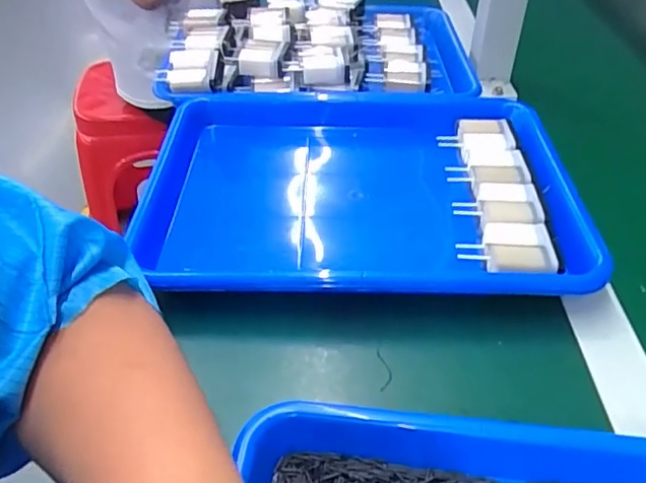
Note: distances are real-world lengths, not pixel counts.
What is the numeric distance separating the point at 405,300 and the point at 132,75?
855mm

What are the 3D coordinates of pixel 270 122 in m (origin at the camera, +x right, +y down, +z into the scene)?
(-0.050, -0.115, 0.551)

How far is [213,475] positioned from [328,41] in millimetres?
498

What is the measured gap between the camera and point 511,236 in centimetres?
40.6

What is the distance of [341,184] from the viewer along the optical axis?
0.491 m

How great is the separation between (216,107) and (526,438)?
40.1cm

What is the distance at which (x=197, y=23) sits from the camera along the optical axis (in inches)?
25.72

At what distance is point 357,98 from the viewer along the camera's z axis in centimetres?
55.6

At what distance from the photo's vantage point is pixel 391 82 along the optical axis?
0.601 m

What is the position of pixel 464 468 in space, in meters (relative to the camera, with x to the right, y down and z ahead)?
(0.074, 0.118, 0.299)

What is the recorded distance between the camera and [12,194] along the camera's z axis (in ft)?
0.958

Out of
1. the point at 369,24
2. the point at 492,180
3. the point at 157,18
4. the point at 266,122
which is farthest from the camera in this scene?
the point at 157,18

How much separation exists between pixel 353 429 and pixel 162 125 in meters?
0.932

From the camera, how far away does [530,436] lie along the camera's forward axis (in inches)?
11.59

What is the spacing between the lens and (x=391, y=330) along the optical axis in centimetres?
38.5

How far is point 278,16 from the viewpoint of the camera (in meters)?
0.663

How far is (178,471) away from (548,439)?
0.608 ft

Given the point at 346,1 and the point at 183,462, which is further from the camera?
the point at 346,1

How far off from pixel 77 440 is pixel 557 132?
0.684 m

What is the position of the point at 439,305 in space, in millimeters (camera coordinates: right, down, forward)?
(82, 45, 403)

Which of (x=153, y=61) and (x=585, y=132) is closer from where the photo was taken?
(x=585, y=132)

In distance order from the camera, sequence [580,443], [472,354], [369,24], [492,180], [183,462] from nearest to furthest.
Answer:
[183,462]
[580,443]
[472,354]
[492,180]
[369,24]

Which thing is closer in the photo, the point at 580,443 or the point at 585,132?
the point at 580,443
